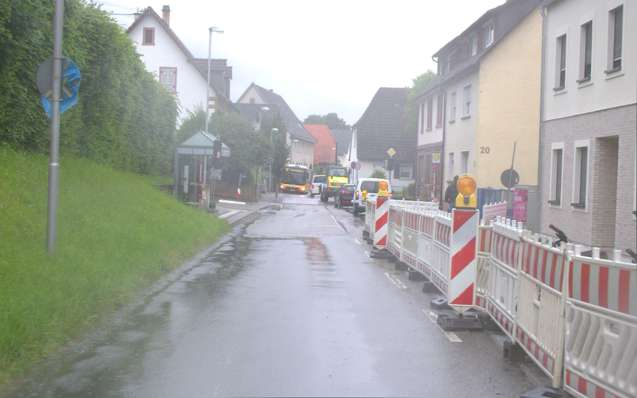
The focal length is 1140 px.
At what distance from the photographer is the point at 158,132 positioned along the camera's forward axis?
4575 centimetres

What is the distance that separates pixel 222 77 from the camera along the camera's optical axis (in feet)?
241

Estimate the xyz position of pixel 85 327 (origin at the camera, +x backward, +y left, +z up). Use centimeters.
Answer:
(-1121, 228, -129)

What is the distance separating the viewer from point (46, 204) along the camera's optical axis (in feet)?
59.1

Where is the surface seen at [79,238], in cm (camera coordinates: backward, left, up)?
(-1662, 346, -64)

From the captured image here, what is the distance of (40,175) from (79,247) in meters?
5.35

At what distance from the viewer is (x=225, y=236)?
2956 cm

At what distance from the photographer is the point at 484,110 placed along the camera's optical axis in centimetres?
4798

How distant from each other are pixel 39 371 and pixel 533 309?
409 cm

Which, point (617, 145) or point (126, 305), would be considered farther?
point (617, 145)

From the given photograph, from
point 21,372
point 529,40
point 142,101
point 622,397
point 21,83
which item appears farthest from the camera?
point 529,40

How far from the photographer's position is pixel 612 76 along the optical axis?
24587 mm

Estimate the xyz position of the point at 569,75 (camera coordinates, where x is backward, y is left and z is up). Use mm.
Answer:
(-29065, -6463, 3040)

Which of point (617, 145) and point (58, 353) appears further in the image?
point (617, 145)

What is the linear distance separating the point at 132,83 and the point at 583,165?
1443cm

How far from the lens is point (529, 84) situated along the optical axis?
153 ft

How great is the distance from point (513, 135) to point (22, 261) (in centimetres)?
3609

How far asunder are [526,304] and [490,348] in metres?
1.97

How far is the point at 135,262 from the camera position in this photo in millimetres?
16775

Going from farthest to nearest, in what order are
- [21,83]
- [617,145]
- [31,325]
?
[617,145] → [21,83] → [31,325]

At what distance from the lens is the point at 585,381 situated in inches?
300

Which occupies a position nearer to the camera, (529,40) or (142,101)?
(142,101)

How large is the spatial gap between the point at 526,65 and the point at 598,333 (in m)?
40.4
